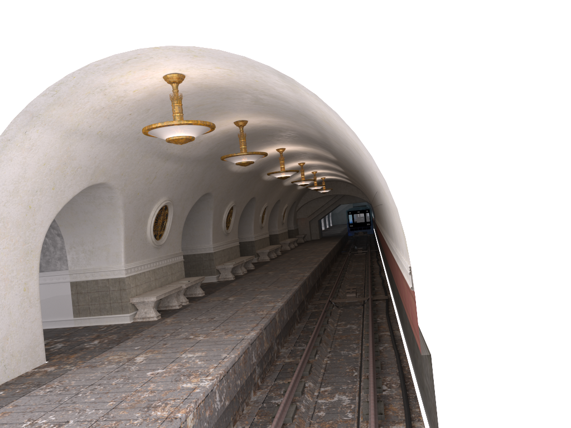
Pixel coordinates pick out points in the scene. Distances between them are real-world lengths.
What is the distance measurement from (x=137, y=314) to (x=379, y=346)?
5182 mm

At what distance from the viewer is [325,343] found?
447 inches

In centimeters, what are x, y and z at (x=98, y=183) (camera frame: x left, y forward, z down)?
(336, 890, -55)

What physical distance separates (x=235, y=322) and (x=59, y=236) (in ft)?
14.3

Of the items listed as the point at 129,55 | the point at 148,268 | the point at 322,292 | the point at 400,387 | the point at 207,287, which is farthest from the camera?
the point at 322,292

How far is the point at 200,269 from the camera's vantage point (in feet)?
54.0

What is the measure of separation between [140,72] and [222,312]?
572cm

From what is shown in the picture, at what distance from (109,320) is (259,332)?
3.88 metres

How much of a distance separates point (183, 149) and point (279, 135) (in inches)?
111

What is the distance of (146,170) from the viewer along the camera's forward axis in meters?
10.2

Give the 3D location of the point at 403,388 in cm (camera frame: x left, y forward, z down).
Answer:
(-184, 769, 272)

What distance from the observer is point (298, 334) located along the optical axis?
12248 mm

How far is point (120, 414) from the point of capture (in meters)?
5.20

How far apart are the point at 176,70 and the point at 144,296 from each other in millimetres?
5600

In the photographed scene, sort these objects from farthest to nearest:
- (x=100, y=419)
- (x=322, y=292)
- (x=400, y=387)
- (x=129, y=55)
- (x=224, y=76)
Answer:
1. (x=322, y=292)
2. (x=400, y=387)
3. (x=224, y=76)
4. (x=129, y=55)
5. (x=100, y=419)

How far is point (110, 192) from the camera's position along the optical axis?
381 inches

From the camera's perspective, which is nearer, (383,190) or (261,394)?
(383,190)

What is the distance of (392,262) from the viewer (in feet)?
34.6

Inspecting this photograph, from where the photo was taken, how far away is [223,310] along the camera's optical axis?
1085 cm

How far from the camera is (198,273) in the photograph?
1647 centimetres

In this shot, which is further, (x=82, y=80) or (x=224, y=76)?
(x=224, y=76)

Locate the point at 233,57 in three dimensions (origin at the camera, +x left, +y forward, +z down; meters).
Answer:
(0.60, 5.76, -1.82)
